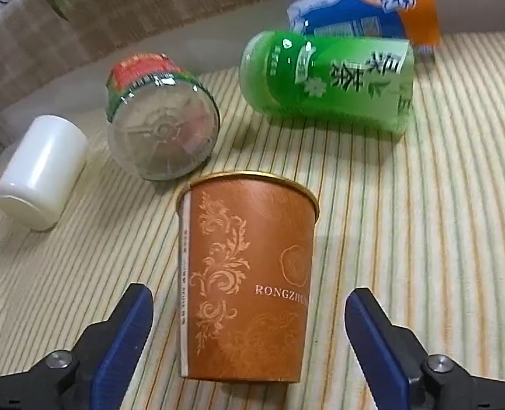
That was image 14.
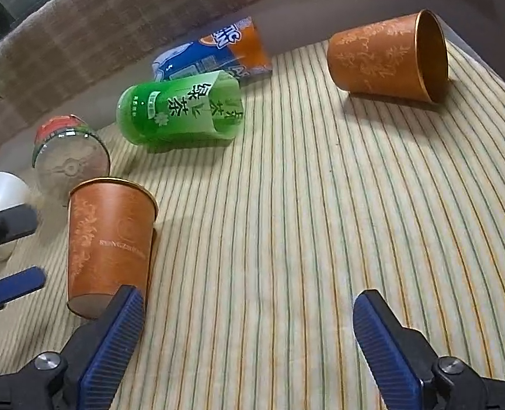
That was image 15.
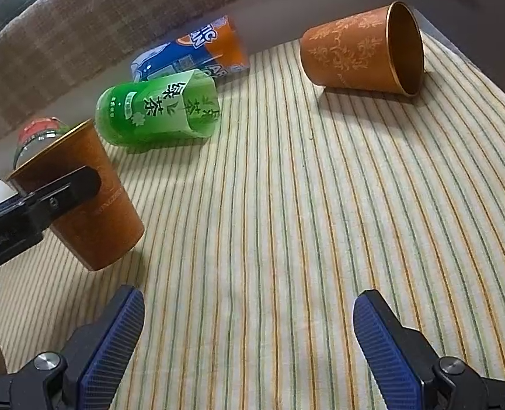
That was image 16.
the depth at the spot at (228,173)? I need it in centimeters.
28.3 centimeters.
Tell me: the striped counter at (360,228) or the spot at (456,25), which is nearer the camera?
The striped counter at (360,228).
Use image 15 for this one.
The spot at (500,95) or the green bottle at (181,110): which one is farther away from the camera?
The green bottle at (181,110).
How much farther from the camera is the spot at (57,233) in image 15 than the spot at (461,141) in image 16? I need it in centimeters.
14.7 centimeters.
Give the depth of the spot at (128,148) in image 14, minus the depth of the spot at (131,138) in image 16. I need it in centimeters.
-9.5 centimeters.
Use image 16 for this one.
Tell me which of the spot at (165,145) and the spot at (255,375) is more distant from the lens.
The spot at (165,145).
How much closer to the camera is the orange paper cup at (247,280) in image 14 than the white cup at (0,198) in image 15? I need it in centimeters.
23.3 centimeters.
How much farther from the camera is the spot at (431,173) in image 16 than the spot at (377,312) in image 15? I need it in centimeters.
10.5 centimeters.
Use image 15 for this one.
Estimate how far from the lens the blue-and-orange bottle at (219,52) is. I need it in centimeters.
35.2 centimeters.
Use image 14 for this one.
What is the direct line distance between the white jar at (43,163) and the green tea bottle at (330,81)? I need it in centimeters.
26.1 centimeters.
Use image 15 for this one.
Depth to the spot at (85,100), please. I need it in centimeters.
46.8 centimeters.
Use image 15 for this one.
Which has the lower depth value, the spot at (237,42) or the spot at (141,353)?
The spot at (141,353).
